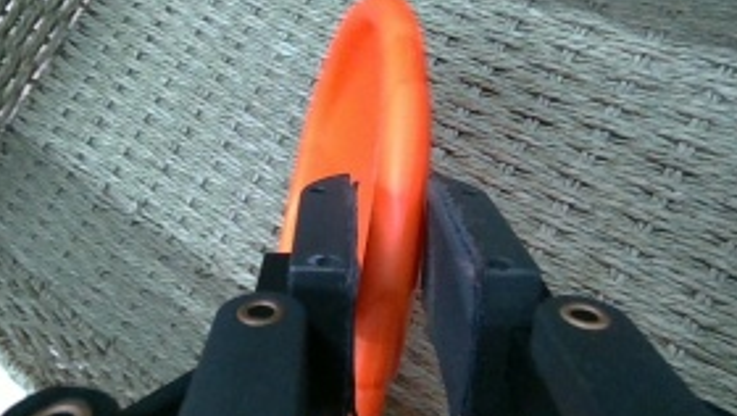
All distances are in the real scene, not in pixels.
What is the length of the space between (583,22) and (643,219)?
0.082 meters

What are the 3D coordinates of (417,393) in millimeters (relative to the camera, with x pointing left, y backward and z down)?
(-17, -215, 68)

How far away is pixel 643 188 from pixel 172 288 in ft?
0.653

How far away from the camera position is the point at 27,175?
1.000 feet

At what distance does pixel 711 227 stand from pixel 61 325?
0.853ft

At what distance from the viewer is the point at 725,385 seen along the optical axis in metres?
0.188

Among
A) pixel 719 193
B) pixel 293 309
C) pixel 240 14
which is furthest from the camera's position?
pixel 240 14

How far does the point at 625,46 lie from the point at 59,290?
0.912 feet

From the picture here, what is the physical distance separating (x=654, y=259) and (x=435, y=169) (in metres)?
0.084

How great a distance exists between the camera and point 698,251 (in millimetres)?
199

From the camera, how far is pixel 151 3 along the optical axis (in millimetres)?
308

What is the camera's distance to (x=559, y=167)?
22.0cm

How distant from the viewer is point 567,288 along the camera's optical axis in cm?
20.9

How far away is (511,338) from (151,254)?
0.230m

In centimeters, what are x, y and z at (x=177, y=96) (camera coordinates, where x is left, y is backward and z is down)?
(9.9, -28.6, -5.8)

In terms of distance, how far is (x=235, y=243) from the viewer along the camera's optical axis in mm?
255

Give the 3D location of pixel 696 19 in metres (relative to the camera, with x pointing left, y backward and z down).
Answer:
(-0.122, -0.217, -0.070)

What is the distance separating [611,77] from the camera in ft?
0.727

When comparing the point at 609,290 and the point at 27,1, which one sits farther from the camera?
the point at 27,1

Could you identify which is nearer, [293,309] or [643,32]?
[293,309]

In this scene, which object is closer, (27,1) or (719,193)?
(719,193)

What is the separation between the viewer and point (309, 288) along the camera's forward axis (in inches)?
2.87

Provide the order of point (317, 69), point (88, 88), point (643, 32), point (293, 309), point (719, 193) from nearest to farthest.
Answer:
point (293, 309) < point (719, 193) < point (643, 32) < point (317, 69) < point (88, 88)
